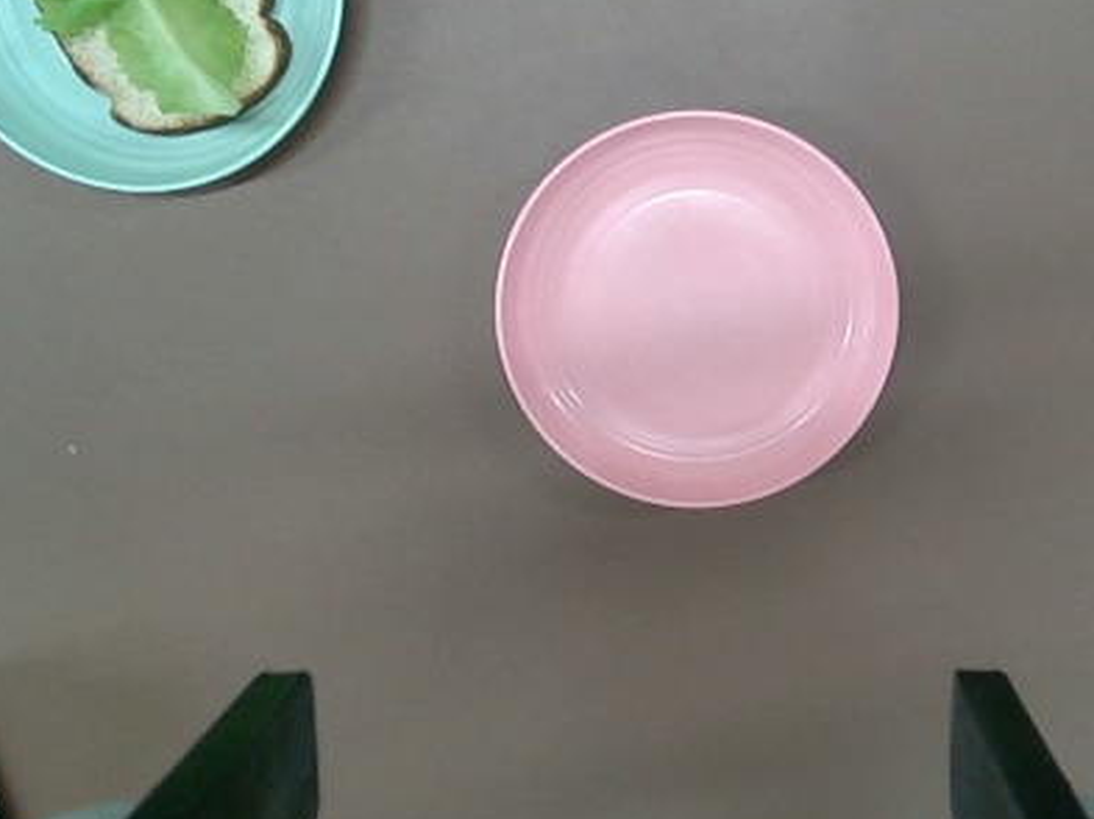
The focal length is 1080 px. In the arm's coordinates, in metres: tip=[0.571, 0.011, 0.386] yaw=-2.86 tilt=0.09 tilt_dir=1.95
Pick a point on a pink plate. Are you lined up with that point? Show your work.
Pink plate: at (700, 291)
Going straight down, the gripper lands at: (677, 277)
Offset right in the image ≈ 0.010 m
Offset up in the image ≈ -0.007 m
Image right, in the arm's axes = (cos(yaw), sin(yaw)) = (cos(-2.86), sin(-2.86)) = (-0.961, -0.278)
Image up, in the arm's axes = (-sin(yaw), cos(yaw)) = (0.278, -0.961)
Move = offset right × image right + offset up × image up = 0.010 × (-0.961, -0.278) + (-0.007) × (0.278, -0.961) = (-0.012, 0.004) m
Target = tip + move = (0.571, 0.011) + (-0.012, 0.004) = (0.559, 0.015) m
Length of the move = √((-0.012)² + 0.004²) = 0.013 m
Lined up (within 0.02 m)? 0.013 < 0.02, so yes
